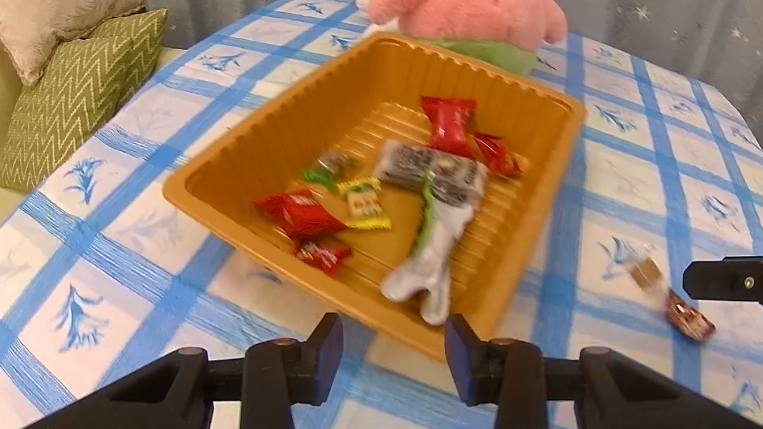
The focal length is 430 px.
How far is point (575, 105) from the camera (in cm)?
34.1
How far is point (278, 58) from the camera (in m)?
0.49
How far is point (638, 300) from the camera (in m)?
0.29
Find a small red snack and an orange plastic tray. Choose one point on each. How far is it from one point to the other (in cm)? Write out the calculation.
Small red snack: pixel (298, 213), depth ≈ 27.7 cm
Orange plastic tray: pixel (359, 101), depth ≈ 38.9 cm
Difference in the image plane ≈ 10.9 cm
Depth difference = 38.9 − 27.7 = 11.2 cm
Distance = √(difference in the image plane² + depth difference²) = √(10.9² + 11.2²) = 15.6 cm
